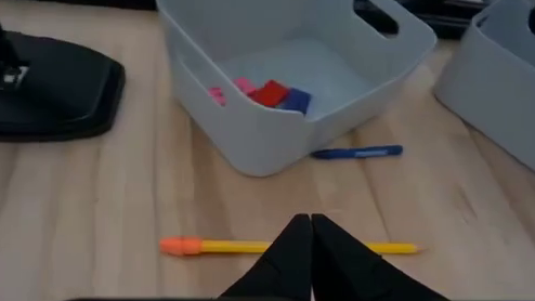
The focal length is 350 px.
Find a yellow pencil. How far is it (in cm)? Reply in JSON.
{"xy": [238, 247], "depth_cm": 22.9}
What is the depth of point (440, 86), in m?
0.38
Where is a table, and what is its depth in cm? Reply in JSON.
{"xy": [66, 213], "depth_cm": 21.9}
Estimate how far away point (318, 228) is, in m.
0.09
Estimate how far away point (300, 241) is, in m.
0.08
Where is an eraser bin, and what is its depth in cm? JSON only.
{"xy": [292, 74], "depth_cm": 34.5}
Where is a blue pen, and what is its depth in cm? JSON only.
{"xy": [357, 151], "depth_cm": 30.2}
